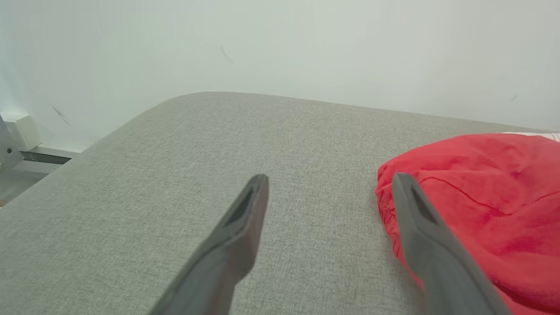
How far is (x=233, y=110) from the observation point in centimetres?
44.5

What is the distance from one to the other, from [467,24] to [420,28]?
0.08 metres

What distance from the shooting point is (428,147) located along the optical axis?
0.878 feet

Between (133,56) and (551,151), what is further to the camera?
(133,56)

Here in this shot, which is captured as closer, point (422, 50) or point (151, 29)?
point (422, 50)

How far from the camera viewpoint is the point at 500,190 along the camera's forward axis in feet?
0.69

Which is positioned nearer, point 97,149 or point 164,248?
point 164,248

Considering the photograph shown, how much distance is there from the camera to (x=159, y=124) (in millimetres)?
428

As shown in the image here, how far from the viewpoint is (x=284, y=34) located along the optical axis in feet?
2.01

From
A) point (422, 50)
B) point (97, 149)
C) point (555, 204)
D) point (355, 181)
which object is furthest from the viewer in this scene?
point (422, 50)

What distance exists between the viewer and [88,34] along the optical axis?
73.3cm

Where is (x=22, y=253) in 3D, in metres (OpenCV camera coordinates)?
(-0.193, 0.072, 0.249)

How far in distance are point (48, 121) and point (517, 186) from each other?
3.430 ft

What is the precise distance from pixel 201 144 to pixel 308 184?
5.62 inches

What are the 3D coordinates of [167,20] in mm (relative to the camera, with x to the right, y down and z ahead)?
(-223, -276, 667)

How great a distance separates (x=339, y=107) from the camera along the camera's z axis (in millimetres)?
452

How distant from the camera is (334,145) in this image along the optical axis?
0.34m

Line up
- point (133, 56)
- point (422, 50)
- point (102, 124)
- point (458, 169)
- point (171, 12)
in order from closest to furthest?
point (458, 169) < point (422, 50) < point (171, 12) < point (133, 56) < point (102, 124)

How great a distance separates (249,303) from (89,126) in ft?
2.70

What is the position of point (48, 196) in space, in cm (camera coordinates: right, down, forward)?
(-21.4, 3.7, 31.1)

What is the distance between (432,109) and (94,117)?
2.648 feet

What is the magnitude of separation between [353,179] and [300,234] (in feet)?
0.27

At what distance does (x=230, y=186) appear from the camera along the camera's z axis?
29.1cm
